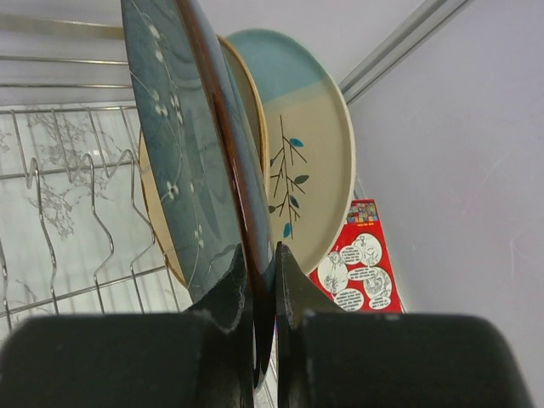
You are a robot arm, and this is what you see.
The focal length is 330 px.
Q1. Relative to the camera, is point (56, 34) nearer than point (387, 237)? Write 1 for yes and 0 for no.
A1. 1

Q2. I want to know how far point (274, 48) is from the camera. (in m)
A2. 0.237 m

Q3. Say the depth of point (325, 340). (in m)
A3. 0.033 m

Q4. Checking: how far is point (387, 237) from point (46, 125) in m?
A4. 0.488 m

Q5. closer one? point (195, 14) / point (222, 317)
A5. Point (222, 317)

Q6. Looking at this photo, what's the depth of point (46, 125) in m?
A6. 0.321 m

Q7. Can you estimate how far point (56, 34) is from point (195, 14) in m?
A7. 0.230 m

